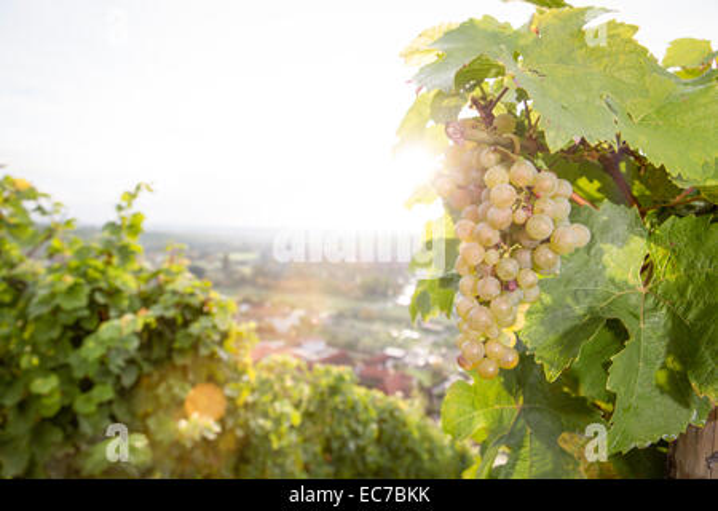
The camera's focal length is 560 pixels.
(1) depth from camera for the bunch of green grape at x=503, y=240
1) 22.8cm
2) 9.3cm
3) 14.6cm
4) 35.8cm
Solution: 4
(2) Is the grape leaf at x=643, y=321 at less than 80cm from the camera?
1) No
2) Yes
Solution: 2
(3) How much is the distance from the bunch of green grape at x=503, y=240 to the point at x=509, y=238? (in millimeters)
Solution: 4mm.
